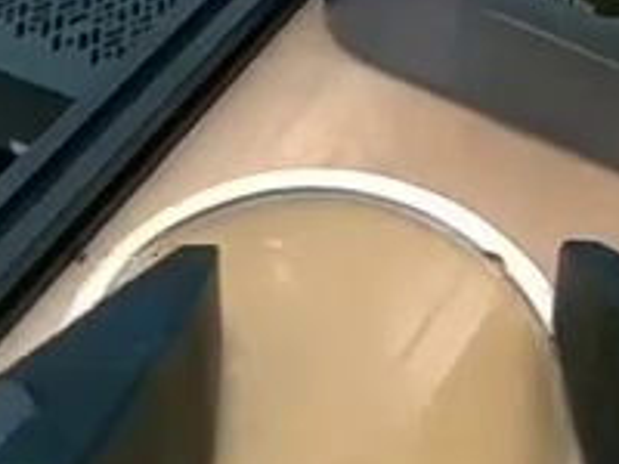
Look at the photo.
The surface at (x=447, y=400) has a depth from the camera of 10 centimetres.
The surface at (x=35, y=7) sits 69 centimetres from the camera.
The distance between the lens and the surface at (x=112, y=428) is 7 centimetres.
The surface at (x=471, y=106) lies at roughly 27 centimetres from the camera.
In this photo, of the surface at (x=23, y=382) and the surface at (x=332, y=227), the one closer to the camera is the surface at (x=23, y=382).
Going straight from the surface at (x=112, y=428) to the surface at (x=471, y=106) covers 22 centimetres.
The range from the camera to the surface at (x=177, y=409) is 8 centimetres.
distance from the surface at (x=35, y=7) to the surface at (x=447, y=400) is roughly 65 centimetres
